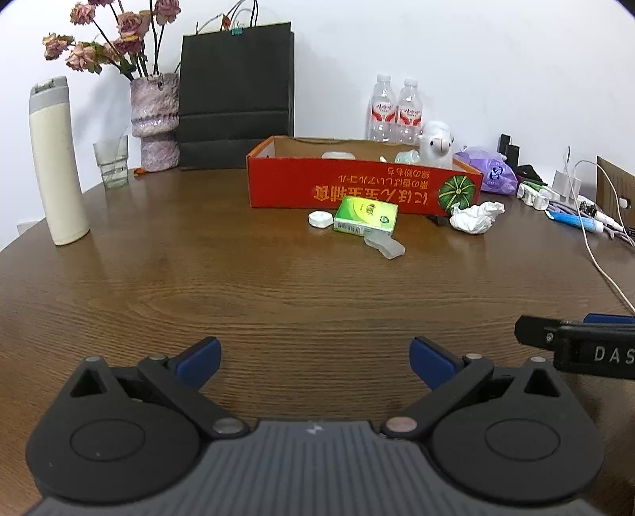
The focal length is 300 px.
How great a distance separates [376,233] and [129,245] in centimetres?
28.1

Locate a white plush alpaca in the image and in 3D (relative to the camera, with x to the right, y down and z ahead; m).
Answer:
[436, 145], at (0.171, -0.173, 0.376)

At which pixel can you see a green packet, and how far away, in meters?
(365, 214), 0.321 meters

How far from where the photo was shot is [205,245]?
0.298 metres

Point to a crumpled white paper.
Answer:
(474, 216)

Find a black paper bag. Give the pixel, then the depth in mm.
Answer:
(236, 99), 534 mm

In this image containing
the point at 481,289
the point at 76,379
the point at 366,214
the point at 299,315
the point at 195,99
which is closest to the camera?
the point at 76,379

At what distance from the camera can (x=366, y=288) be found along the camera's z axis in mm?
242

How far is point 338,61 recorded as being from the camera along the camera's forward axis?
58.5cm

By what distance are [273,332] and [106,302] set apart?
153mm

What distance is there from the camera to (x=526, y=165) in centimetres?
67.3

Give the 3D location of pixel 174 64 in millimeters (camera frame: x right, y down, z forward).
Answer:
(-364, -516, 565)

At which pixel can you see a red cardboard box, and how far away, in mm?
[357,185], 371 mm

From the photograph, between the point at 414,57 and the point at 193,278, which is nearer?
the point at 193,278

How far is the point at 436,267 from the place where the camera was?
0.903ft

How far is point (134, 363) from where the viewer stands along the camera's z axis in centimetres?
16.0

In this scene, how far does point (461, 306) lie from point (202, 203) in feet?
1.201

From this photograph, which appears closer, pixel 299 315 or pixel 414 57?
pixel 299 315

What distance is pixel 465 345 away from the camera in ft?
0.615

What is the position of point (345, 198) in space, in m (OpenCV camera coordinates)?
(0.033, -0.080, 0.344)

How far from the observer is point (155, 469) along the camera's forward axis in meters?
0.040

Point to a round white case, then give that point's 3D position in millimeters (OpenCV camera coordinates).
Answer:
(319,218), at (3, -55, 339)

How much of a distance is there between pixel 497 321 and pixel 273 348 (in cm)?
17.8
